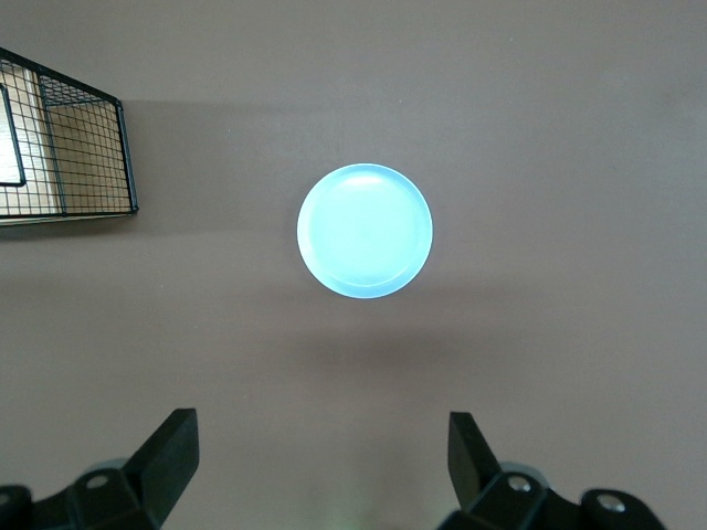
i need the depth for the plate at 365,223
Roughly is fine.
About 24 inches
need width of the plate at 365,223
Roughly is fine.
About 7 inches
